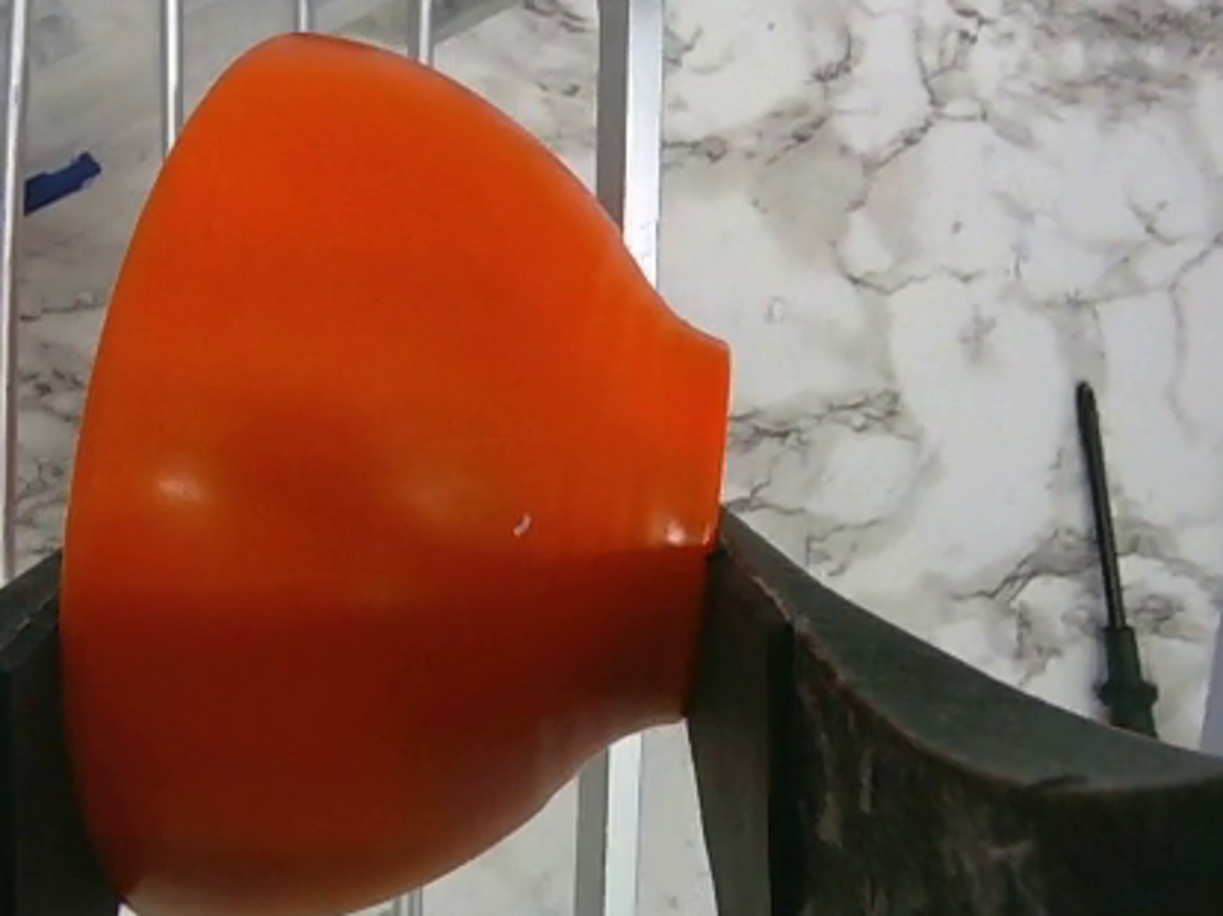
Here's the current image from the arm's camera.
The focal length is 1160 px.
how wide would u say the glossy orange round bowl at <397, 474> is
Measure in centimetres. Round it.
6 cm.
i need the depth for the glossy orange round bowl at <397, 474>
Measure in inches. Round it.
4 in.
